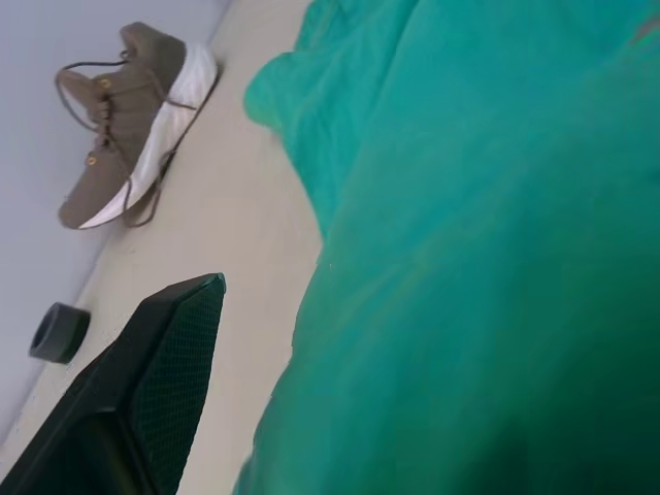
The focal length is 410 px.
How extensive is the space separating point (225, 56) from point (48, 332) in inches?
14.81

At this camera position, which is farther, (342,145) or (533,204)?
(342,145)

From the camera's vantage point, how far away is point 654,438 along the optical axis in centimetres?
7.1

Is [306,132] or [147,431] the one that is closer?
[147,431]

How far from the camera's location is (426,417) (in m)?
0.095

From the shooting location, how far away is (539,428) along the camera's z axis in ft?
0.267

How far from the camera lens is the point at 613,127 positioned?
10.1 cm

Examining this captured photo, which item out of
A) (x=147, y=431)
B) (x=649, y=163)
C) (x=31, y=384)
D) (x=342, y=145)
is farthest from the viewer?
(x=31, y=384)

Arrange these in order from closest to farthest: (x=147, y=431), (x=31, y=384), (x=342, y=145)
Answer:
1. (x=147, y=431)
2. (x=342, y=145)
3. (x=31, y=384)

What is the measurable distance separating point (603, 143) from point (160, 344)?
4.37 inches

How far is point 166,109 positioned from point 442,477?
472 mm

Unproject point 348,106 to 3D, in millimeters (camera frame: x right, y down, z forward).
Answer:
(8, -66, 188)

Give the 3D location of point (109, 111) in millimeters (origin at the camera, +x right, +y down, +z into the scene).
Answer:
(-237, -148, 433)

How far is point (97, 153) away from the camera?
17.17 inches

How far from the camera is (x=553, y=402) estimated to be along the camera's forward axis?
81mm

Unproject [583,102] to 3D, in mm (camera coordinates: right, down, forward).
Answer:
(69, -40, 110)

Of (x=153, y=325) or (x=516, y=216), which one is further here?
(x=516, y=216)

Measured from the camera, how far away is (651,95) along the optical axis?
0.323 feet

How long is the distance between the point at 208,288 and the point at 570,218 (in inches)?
3.45

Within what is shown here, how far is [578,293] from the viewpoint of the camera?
0.088 meters

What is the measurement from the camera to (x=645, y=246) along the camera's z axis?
0.281 ft

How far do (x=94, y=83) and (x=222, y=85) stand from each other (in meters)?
0.131

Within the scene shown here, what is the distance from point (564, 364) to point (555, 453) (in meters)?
0.017
